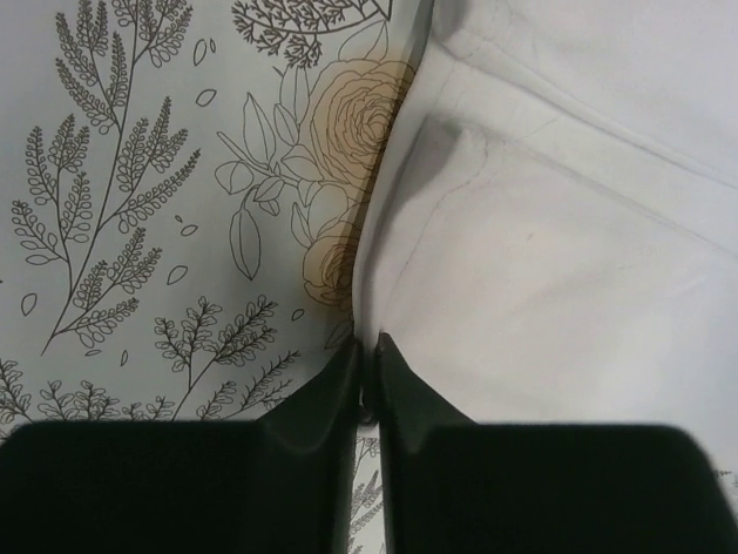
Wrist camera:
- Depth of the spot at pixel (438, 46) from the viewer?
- Estimated at 5.0 inches.
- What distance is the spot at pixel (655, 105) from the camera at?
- The camera is 6.1 inches from the spot at pixel (655, 105).
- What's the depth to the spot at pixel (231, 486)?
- About 1.2 inches.
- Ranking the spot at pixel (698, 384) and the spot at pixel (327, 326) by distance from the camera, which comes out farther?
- It would be the spot at pixel (698, 384).
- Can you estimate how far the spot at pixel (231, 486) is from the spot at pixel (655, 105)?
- It's about 7.0 inches.
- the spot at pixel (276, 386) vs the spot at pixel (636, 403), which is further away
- The spot at pixel (636, 403) sits farther back.
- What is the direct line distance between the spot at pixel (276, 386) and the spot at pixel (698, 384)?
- Looks like 7.8 inches.
